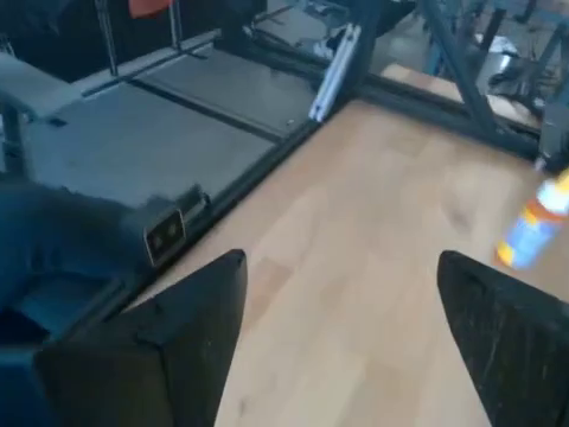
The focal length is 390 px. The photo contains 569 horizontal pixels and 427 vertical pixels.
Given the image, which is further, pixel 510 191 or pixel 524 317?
pixel 510 191

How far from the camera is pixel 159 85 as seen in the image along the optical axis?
2.281 m

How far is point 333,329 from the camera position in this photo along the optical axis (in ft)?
1.070

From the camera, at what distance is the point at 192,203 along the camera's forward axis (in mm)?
392

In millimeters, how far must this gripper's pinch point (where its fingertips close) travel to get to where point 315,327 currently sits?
232

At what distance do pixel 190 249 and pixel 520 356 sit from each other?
0.342 metres

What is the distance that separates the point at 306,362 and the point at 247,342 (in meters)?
0.050

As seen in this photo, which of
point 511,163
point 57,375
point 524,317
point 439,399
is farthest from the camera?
point 511,163

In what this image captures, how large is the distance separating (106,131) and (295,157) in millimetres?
1646

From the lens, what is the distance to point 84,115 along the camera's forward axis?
6.488ft

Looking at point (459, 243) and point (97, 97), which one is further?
point (97, 97)

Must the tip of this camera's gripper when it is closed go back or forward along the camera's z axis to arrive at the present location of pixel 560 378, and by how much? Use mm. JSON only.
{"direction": "back", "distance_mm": 49}

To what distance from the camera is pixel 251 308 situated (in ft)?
1.108

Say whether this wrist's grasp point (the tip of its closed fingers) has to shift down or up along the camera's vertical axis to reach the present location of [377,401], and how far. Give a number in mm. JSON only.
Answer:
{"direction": "down", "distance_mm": 122}

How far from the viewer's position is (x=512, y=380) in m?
0.072

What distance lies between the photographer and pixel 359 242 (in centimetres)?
40.3

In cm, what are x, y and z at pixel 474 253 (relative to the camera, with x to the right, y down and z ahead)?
(20.4, 4.3, 40.1)

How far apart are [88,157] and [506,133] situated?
1.660m

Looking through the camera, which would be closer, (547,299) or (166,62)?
(547,299)

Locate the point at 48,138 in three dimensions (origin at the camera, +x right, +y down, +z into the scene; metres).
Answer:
(-1.068, -0.341, 1.808)

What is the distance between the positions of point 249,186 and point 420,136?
0.288m

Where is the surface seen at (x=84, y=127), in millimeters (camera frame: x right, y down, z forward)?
(-948, -410, 1895)

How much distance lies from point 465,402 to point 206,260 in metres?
0.251

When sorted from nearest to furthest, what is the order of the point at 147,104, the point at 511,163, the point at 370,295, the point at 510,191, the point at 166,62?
1. the point at 370,295
2. the point at 510,191
3. the point at 511,163
4. the point at 147,104
5. the point at 166,62

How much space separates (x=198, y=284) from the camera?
88 millimetres

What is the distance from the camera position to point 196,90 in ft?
7.470

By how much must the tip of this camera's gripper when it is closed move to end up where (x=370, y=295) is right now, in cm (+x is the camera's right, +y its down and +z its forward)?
(6.2, 5.8, 24.5)
